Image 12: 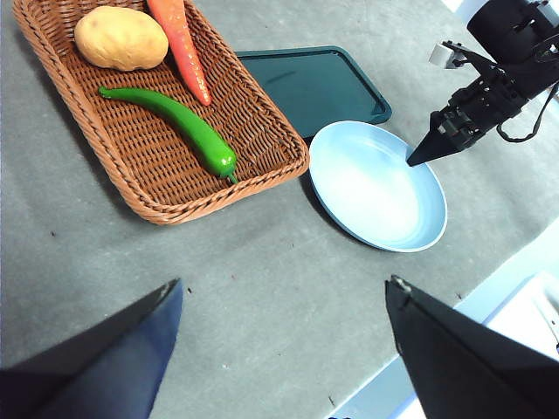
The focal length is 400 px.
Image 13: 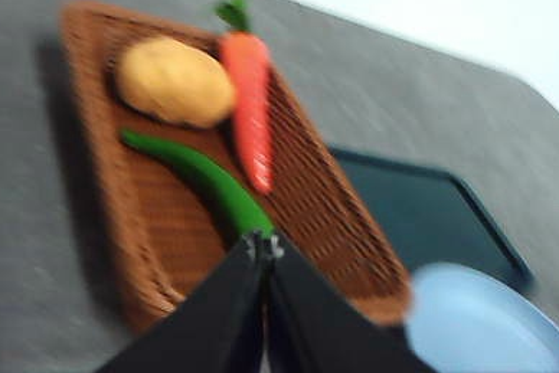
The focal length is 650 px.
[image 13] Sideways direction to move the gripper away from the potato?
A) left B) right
B

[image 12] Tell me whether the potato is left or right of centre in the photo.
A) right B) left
B

